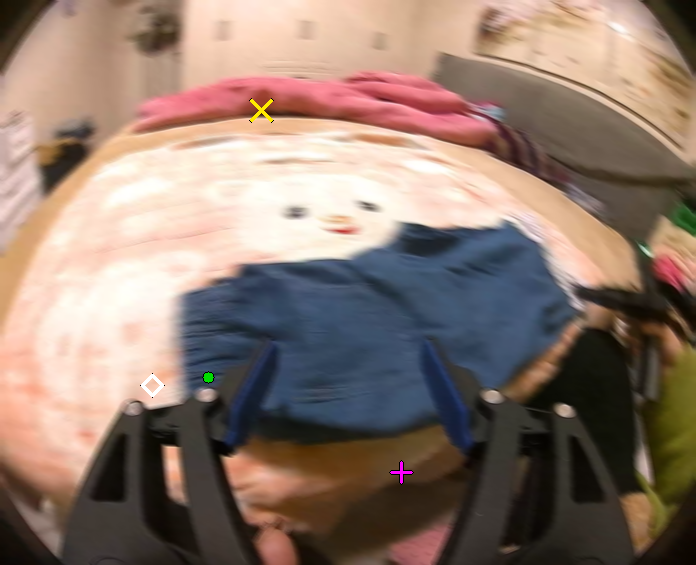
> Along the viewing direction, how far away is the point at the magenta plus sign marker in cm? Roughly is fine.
16
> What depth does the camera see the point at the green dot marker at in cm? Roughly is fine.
15
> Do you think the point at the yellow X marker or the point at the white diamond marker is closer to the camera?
point at the white diamond marker
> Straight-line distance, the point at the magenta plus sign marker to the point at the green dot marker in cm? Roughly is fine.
16
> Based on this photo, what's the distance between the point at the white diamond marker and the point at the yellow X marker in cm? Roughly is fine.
108
